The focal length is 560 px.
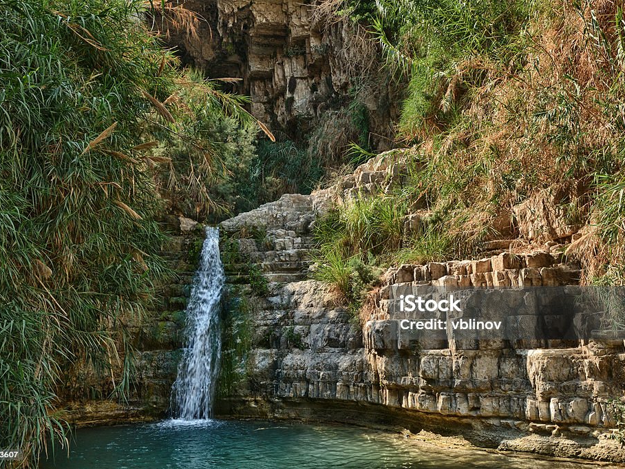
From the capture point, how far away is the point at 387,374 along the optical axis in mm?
6433

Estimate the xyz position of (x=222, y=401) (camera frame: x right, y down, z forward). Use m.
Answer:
(-1.28, 2.38, 8.04)

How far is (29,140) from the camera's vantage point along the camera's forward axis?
4809 millimetres

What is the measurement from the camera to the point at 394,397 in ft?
21.1

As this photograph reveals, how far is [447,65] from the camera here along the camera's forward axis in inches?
343

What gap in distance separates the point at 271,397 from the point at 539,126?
4858 mm

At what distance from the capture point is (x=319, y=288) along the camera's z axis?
8.12m

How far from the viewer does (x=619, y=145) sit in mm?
5243

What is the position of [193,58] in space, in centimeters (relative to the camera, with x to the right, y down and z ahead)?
(-353, -519, 1668)

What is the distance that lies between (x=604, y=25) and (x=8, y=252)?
614 cm

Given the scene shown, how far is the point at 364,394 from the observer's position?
6.85 m

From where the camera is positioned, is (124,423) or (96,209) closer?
(96,209)

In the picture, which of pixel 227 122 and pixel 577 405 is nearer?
pixel 577 405

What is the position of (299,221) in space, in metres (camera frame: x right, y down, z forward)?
(-0.24, -0.24, 10.11)

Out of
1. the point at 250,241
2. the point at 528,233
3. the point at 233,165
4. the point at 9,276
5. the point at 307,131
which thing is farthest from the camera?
the point at 307,131

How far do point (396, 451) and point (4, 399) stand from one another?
143 inches

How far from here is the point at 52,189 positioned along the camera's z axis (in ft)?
16.0

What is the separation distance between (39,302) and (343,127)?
10.8 meters

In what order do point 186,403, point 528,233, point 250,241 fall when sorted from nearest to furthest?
1. point 528,233
2. point 186,403
3. point 250,241

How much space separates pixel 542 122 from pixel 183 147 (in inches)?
284

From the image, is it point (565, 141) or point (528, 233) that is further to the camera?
point (528, 233)

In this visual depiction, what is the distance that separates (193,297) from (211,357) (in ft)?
3.75

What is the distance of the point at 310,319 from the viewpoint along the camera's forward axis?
791 cm
